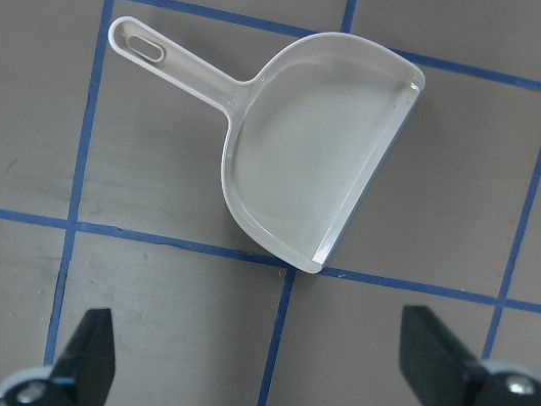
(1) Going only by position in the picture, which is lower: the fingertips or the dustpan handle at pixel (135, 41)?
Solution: the fingertips
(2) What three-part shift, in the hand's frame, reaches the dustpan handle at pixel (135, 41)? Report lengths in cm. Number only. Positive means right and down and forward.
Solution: (-10.2, -12.1, 33.1)
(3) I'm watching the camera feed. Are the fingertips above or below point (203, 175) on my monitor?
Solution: below
